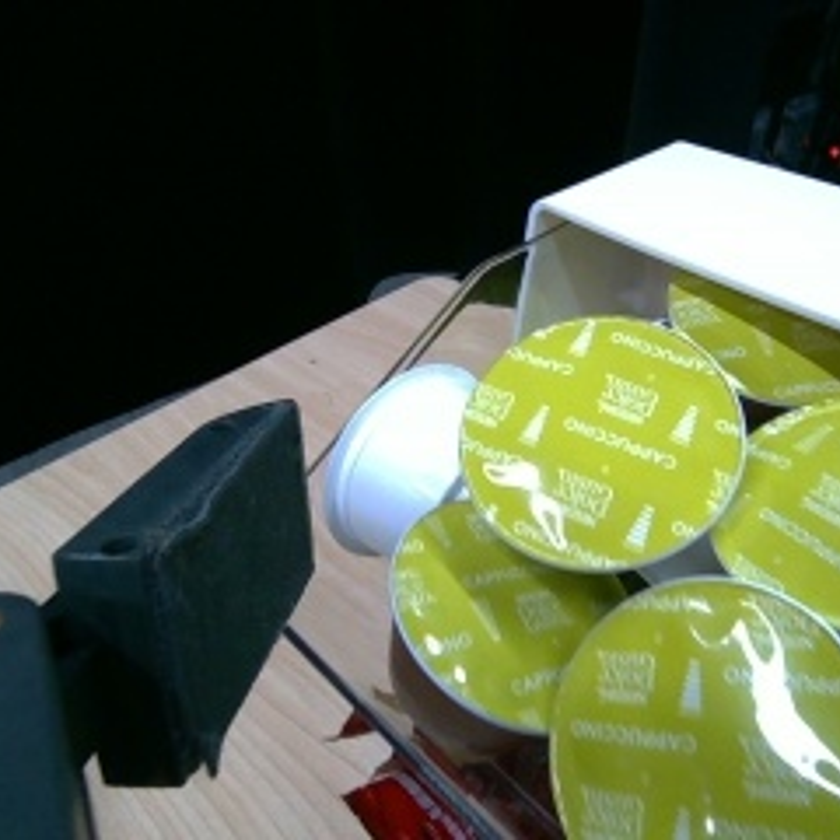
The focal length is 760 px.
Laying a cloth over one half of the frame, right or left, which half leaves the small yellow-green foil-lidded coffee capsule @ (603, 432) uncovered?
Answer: Left
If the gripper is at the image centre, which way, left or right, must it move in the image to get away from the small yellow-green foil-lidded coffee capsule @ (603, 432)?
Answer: Left
